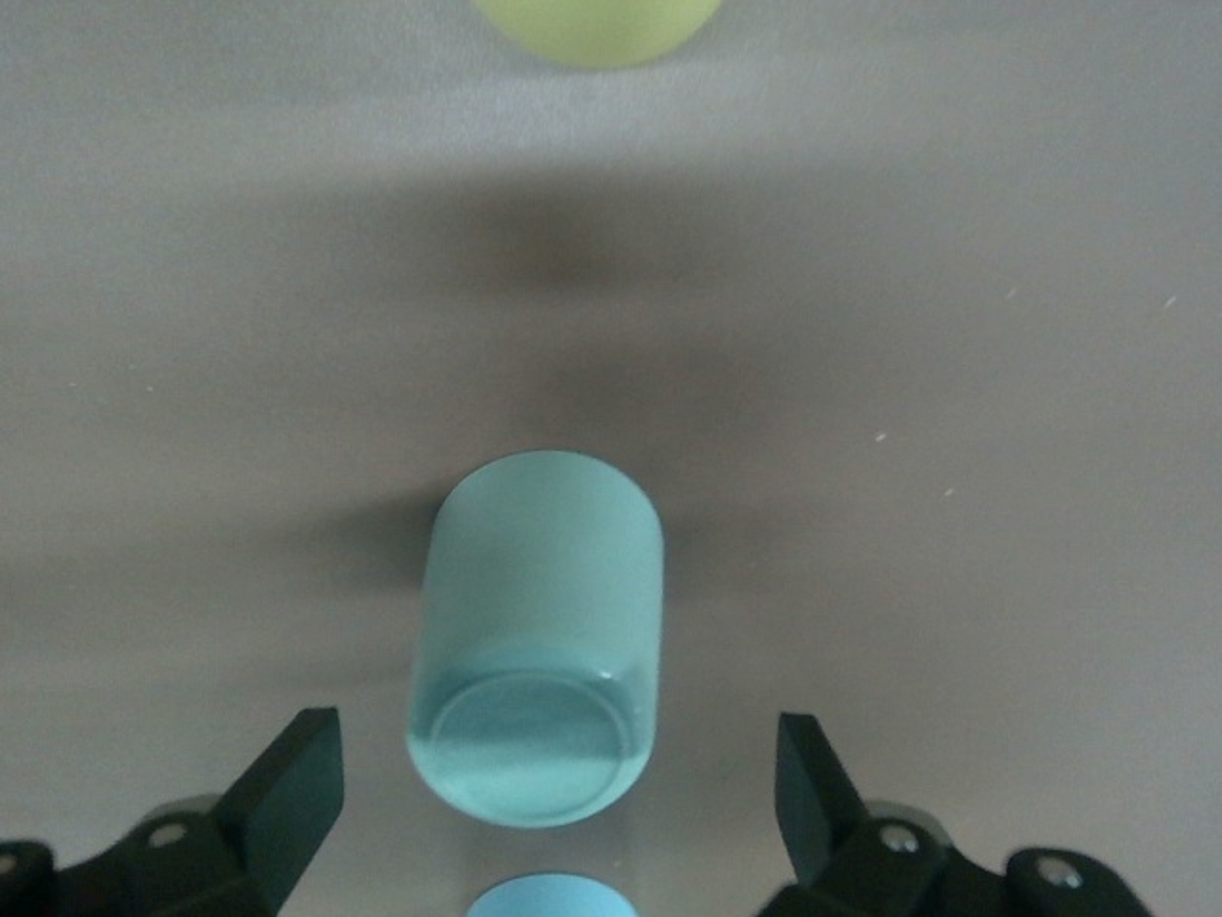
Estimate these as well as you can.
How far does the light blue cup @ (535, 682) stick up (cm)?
8.5
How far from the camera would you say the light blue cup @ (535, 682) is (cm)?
15.3
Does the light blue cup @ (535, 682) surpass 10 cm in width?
no
